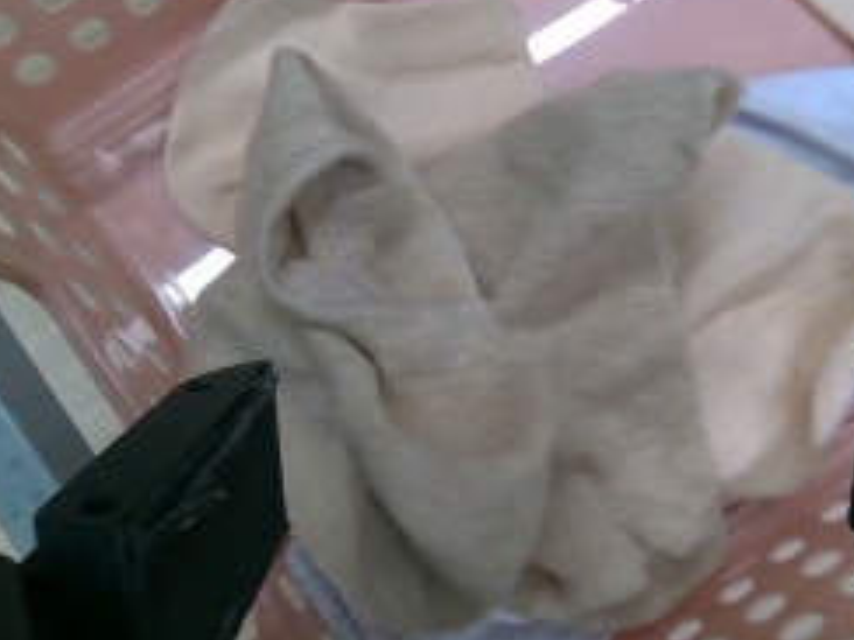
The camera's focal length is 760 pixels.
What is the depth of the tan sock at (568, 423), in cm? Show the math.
True size ≈ 10.9 cm
Opposite edges: (560, 618), (584, 91)
Apparent size = √((584 − 560)² + (618 − 91)²) = 528 px
Distance = focal length × true size / apparent size = 760 × 10.9 / 528 = 15.7 cm
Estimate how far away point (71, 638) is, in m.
0.065
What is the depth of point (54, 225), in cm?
16.7
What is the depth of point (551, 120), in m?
0.146
